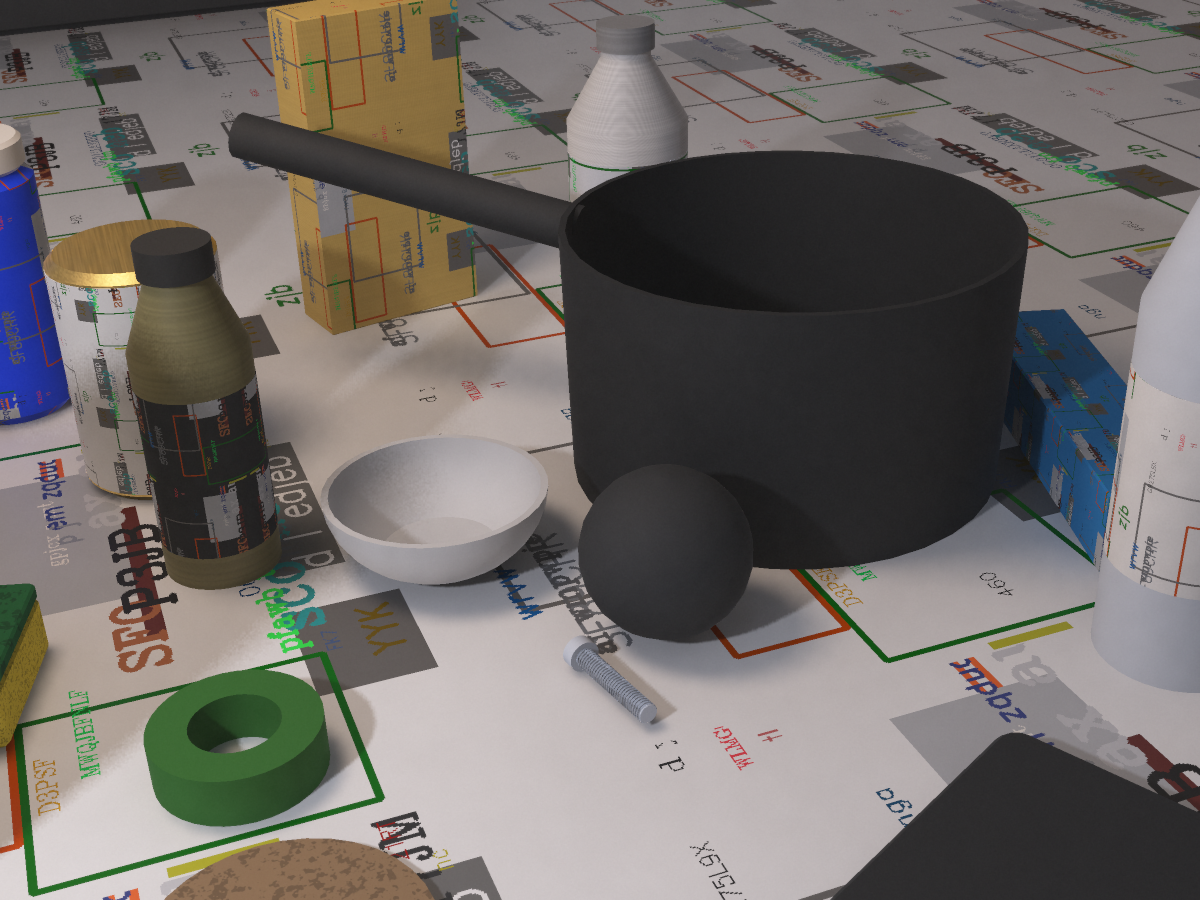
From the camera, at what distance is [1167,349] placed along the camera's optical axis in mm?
513

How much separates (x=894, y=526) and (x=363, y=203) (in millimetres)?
359

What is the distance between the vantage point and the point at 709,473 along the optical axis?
626mm

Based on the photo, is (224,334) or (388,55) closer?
(224,334)

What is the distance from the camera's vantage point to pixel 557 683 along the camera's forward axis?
1.892 feet

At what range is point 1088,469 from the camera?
63.6cm

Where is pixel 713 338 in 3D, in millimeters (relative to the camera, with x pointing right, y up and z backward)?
(43, 43, -596)

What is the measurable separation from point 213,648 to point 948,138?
0.740 meters

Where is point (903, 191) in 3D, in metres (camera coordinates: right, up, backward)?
(0.144, 0.123, -0.740)

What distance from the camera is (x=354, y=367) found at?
2.698 feet

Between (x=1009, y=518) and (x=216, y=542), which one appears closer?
(x=216, y=542)

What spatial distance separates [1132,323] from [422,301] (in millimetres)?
392

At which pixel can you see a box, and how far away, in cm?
[391, 106], 82.5 cm

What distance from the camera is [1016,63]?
1.316 metres

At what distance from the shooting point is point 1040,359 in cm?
72.5

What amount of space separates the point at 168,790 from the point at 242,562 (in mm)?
140

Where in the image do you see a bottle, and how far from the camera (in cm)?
[199, 417], 60.1 cm

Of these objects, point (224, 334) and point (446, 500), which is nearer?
point (224, 334)

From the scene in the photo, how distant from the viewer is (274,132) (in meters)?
0.722
